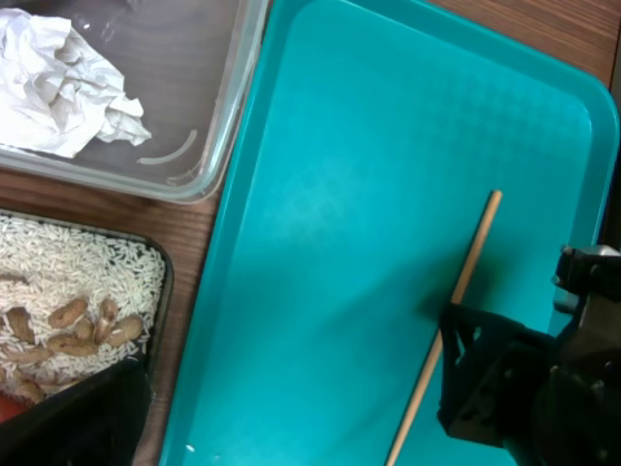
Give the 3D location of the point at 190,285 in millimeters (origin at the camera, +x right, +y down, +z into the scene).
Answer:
(-78, 35, 286)

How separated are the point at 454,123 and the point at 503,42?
7.1cm

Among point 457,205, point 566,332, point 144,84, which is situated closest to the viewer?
point 566,332

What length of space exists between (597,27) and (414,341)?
12.40 inches

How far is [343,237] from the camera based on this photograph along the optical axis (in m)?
0.30

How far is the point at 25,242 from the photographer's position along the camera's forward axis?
262 millimetres

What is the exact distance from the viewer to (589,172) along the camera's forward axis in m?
0.34

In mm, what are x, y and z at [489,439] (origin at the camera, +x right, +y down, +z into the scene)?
(99, 114, 222)

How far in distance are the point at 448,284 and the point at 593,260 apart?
0.404ft

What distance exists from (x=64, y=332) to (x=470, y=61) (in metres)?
0.34

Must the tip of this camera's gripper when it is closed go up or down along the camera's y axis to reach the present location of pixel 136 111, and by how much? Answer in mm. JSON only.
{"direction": "up", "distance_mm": 101}

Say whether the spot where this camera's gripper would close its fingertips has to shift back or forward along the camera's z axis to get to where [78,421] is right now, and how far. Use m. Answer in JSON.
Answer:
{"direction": "back", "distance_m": 0.019}

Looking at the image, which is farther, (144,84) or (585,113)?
(585,113)

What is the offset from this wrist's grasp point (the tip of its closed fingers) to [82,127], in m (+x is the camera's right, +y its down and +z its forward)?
(-0.125, -0.088, 0.132)

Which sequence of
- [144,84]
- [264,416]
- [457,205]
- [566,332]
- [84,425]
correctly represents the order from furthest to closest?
[457,205] > [264,416] > [144,84] > [566,332] > [84,425]

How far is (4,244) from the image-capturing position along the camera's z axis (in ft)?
0.85

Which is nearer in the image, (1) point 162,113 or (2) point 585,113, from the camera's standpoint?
(1) point 162,113

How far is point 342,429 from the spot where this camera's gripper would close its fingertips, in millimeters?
243

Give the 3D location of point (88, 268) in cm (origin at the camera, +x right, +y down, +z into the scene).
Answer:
(-13.5, 2.2, 26.9)

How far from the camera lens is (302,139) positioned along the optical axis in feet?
0.97

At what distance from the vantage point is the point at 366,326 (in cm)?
31.0

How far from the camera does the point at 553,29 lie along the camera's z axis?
335mm

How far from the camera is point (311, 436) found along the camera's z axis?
30.5cm

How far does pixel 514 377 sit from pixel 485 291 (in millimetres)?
126

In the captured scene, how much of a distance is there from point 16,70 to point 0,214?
0.274 feet

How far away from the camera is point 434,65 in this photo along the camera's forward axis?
31.2 cm

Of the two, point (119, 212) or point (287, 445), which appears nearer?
point (119, 212)
